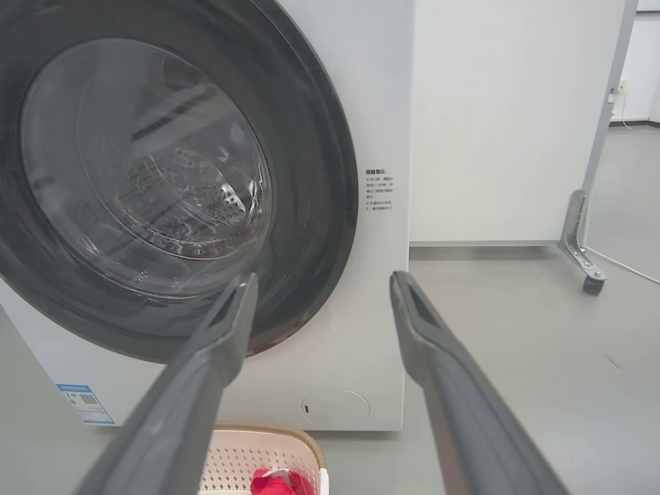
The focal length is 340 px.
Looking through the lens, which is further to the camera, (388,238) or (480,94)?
(480,94)

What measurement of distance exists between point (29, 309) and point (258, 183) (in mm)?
417

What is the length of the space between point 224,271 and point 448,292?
747mm

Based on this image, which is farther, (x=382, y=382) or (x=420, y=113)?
(x=420, y=113)

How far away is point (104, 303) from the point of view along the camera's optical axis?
483 mm

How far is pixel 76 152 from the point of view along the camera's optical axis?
0.448m

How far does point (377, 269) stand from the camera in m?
0.445

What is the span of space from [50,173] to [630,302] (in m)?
1.283

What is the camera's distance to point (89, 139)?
445 mm

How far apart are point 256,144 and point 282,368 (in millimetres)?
336

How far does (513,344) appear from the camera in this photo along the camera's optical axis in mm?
789

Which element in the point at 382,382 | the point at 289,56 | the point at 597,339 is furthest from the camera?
the point at 597,339

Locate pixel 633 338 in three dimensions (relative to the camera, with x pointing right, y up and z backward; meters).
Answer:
(0.726, -0.216, -0.762)

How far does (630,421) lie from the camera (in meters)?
0.577

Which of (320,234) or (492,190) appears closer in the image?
(320,234)

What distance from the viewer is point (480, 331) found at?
2.775ft

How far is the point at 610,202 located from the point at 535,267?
749 millimetres

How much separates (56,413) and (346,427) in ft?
2.150

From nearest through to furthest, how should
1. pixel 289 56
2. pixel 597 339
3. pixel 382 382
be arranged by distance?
pixel 289 56, pixel 382 382, pixel 597 339

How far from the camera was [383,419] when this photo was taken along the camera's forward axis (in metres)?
0.574

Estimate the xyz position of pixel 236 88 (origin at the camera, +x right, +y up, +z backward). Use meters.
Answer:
(-0.098, 0.168, -0.371)

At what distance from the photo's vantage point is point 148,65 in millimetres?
384

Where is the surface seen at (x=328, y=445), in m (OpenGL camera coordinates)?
(-0.004, -0.367, -0.603)
